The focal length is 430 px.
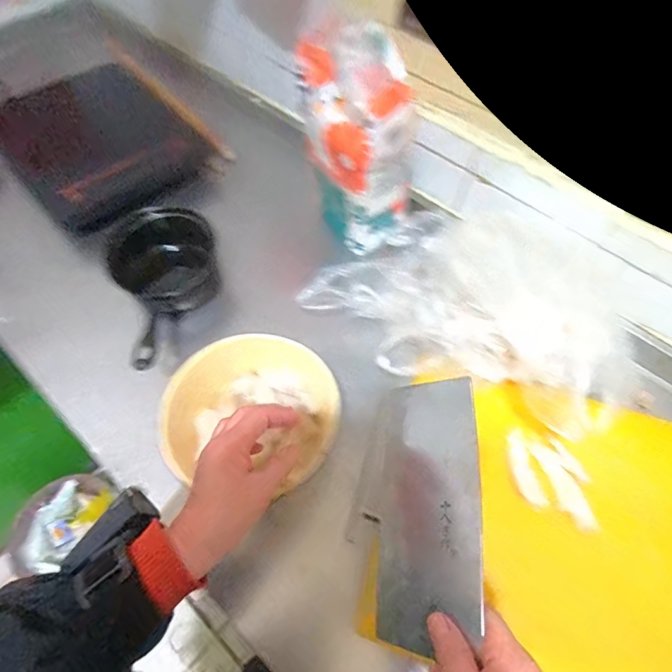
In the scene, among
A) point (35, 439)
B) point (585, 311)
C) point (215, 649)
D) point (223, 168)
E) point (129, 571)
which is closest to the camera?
point (129, 571)

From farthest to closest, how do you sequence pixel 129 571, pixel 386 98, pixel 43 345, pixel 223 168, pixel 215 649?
pixel 215 649, pixel 223 168, pixel 43 345, pixel 386 98, pixel 129 571

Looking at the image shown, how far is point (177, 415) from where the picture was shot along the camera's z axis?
1.557 ft

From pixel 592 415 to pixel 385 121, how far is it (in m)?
0.38

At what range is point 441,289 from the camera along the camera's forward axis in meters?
0.53

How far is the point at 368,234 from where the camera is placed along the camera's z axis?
2.136ft

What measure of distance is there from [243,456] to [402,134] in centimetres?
40.0

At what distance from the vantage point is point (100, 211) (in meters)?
0.66

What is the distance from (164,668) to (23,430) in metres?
0.64

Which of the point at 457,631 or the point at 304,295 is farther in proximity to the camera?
the point at 304,295

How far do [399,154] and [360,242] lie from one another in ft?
0.53

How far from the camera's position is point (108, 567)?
280mm

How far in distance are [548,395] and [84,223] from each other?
2.258 ft

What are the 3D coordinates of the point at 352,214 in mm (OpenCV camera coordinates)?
(23, -176, 619)

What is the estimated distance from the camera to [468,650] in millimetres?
280

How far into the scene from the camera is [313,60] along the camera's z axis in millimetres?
483

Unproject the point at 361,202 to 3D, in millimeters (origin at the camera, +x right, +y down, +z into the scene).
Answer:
(35, -182, 584)

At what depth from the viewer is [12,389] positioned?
783 mm

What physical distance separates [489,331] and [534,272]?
91 millimetres

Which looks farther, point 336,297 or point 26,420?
point 26,420

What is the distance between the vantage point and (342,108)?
1.628ft

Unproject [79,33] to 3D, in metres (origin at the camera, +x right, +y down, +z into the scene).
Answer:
(-0.612, -0.723, 1.022)

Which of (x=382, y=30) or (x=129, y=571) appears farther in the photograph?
(x=382, y=30)
